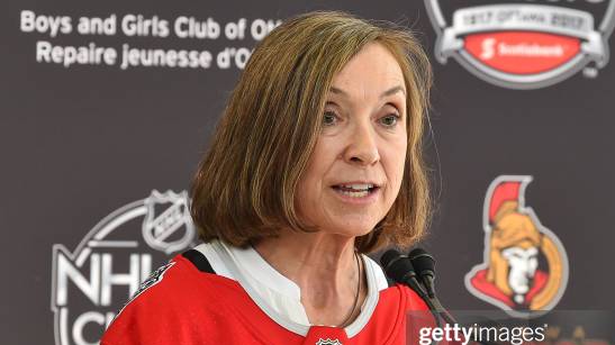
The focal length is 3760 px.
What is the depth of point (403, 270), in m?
3.241
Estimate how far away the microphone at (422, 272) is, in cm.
324.6
